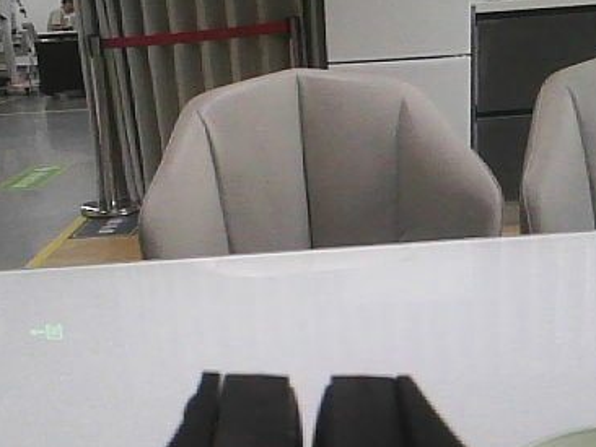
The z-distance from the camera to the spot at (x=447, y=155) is 1.092 metres.
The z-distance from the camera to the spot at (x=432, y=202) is 1.097 metres.
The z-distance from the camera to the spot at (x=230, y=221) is 1.121 metres.
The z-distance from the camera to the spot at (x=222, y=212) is 1.111 metres.
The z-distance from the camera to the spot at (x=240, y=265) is 0.841 metres.
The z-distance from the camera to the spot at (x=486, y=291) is 0.727 metres.
